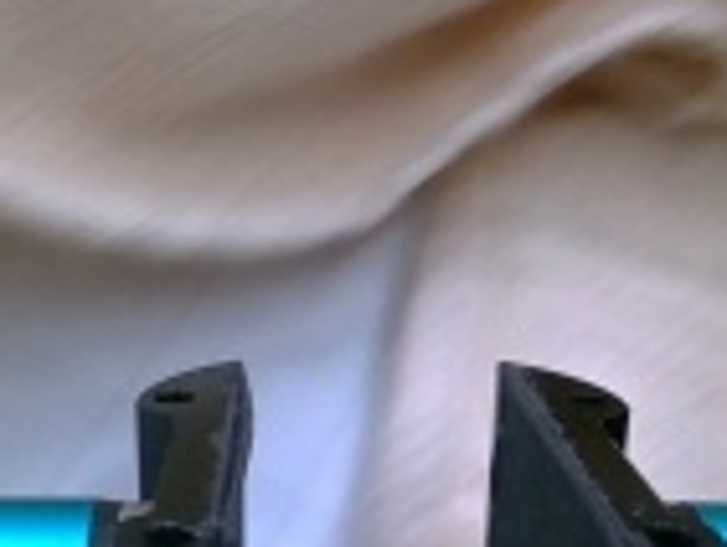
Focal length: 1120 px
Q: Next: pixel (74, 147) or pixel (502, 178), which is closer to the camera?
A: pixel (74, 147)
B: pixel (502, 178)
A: A
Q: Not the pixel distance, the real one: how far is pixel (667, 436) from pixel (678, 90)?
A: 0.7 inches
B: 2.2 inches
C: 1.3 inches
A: B
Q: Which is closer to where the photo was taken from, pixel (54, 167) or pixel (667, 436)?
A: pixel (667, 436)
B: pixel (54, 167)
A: B
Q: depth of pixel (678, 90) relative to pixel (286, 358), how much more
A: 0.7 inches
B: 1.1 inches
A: B
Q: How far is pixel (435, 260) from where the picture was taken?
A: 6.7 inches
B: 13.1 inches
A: A
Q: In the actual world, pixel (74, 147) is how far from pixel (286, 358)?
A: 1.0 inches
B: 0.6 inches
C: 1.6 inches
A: C
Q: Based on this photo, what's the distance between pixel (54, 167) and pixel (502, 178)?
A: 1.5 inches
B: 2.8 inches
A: B
